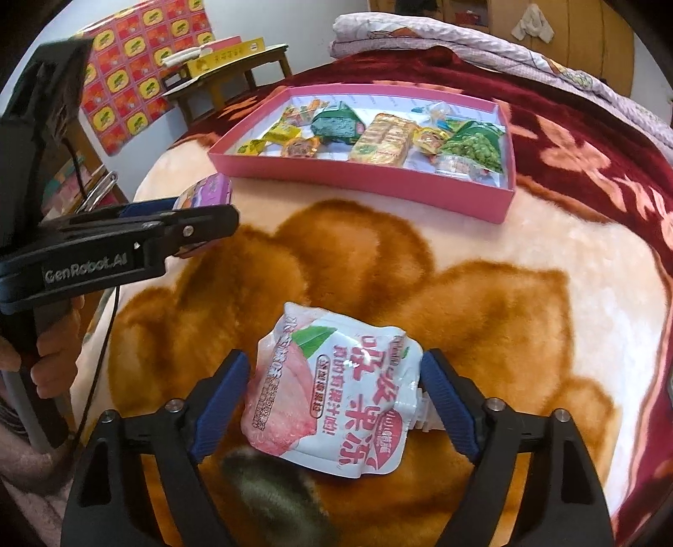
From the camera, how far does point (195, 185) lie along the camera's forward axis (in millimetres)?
156

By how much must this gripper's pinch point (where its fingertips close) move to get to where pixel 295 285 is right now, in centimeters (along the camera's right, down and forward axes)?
(-2.7, -3.5, 3.2)

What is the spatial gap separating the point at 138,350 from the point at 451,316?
0.714ft

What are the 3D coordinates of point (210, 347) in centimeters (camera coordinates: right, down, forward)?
(-8.0, 4.1, 14.8)

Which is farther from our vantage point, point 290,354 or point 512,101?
point 512,101

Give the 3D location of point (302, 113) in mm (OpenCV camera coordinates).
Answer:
(-40, -191, 245)

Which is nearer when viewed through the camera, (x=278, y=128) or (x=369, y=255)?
(x=369, y=255)

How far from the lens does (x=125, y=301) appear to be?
0.597 ft

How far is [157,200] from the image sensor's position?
0.149 metres

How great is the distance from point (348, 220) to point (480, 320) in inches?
4.37

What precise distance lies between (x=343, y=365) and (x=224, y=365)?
0.049 metres

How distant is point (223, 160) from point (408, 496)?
0.294 meters

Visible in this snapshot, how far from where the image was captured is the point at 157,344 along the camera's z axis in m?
0.151

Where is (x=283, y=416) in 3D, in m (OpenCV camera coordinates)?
(-0.022, 0.055, 0.095)

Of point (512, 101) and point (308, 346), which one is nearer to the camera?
point (308, 346)

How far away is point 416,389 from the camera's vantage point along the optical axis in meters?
0.106

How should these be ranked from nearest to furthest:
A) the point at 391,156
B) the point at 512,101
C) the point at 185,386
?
the point at 185,386 < the point at 391,156 < the point at 512,101

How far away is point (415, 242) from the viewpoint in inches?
6.37

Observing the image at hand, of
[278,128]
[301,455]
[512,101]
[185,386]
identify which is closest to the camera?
[301,455]

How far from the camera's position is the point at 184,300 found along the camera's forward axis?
0.171 meters

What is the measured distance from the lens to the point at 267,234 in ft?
0.617

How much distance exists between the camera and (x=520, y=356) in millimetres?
112

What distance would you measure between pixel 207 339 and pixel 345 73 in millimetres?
612

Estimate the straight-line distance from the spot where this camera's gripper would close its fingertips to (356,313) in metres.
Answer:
0.027

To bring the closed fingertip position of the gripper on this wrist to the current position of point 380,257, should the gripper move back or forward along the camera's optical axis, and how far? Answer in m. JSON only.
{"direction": "forward", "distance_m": 0.032}

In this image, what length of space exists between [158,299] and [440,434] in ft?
0.716

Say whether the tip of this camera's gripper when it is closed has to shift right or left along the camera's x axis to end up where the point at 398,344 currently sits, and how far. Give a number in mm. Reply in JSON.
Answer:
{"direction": "right", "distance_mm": 27}
